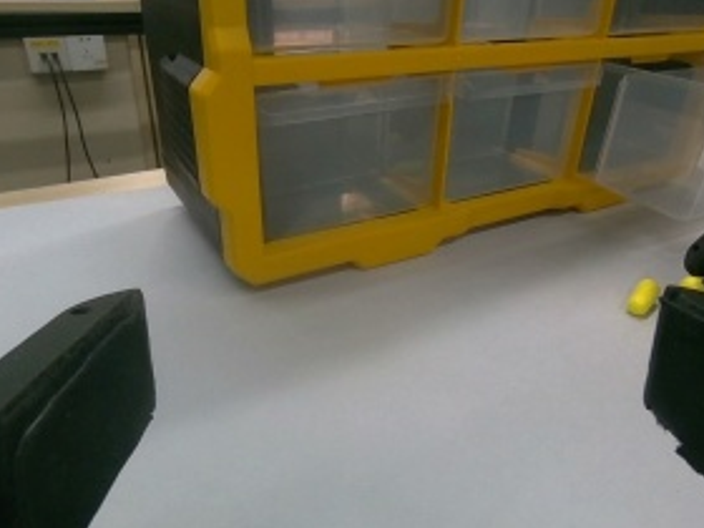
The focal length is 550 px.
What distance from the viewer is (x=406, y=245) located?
328mm

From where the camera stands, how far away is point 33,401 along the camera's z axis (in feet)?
0.208

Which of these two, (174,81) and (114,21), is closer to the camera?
(174,81)

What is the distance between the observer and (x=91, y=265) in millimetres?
317

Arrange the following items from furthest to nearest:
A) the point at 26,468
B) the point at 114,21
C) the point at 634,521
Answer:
1. the point at 114,21
2. the point at 634,521
3. the point at 26,468

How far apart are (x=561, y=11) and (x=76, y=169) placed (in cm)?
143.5

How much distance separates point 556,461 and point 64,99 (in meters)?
1.509

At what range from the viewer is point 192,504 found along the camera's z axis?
0.586 ft

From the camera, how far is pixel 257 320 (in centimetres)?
27.4

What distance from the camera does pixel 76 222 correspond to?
0.364 metres

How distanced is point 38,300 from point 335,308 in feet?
0.512

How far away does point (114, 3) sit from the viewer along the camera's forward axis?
1.258 m

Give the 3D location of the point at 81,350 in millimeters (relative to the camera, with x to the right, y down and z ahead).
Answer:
(-37, 12, 74)

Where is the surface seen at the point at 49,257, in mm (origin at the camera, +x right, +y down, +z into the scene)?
(-182, -4, 323)

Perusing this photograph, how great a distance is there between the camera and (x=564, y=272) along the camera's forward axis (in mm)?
328

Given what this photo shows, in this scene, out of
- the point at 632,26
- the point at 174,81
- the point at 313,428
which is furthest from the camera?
the point at 632,26

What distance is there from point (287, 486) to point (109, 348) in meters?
0.126

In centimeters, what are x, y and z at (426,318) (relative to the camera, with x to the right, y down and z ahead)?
(3.8, 2.8, 28.1)

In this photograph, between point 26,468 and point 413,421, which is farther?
point 413,421

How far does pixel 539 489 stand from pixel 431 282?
0.143 meters

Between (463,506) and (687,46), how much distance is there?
1.227ft

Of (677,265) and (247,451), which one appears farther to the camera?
(677,265)

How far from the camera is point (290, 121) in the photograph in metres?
0.259
